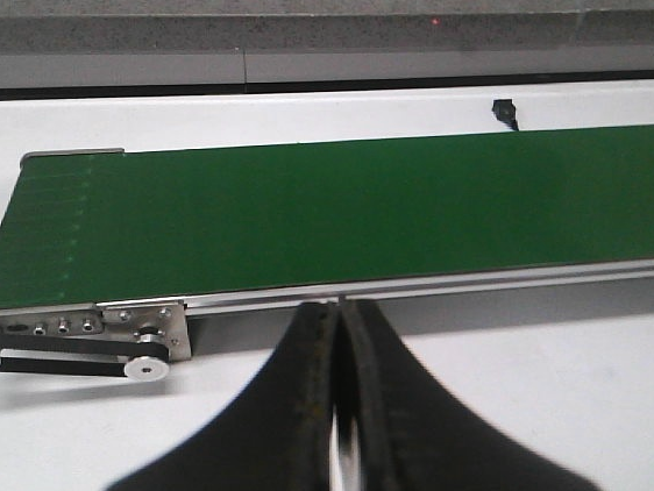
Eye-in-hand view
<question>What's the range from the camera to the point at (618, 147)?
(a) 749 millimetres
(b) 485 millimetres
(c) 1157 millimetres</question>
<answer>(b)</answer>
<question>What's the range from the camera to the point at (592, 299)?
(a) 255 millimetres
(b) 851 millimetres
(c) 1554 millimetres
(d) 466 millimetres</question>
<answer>(d)</answer>
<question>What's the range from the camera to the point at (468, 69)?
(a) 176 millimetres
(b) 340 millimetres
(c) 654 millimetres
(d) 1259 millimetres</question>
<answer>(c)</answer>
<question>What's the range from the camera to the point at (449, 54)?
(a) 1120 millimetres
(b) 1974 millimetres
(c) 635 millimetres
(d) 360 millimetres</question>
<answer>(c)</answer>
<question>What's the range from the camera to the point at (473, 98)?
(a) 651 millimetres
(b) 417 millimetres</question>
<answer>(a)</answer>
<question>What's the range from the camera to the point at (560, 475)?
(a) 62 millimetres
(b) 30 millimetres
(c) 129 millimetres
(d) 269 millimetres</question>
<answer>(a)</answer>
